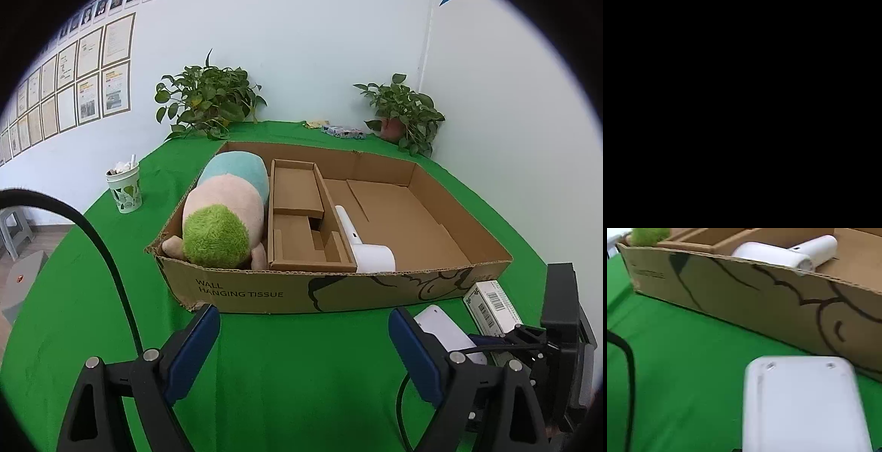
**What's the depth to point (829, 291)?**
Approximately 12 centimeters

**Which one is less deep in the scene, the green desk @ (676, 430) or point (704, 335)?**
The green desk @ (676, 430)

**How far apart are the green desk @ (676, 430) and the cardboard box @ (847, 316) in real space, point to point?**
Approximately 12 centimeters

**I want to know how far point (633, 309) is from point (864, 365).**
Approximately 25 centimeters

**Under 30 centimeters from the camera, the cardboard box @ (847, 316)? (Y/N)**
Y

**What's the z-distance of point (633, 309) from the camera?**
Approximately 26 centimeters

